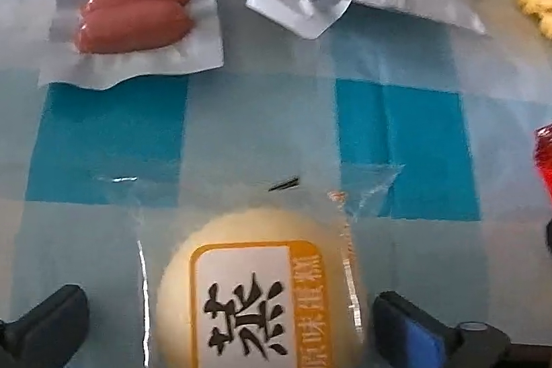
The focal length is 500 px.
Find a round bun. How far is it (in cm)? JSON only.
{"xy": [258, 311], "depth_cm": 10.9}
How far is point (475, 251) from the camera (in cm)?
16.4
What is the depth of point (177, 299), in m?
0.114
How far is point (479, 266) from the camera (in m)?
0.161
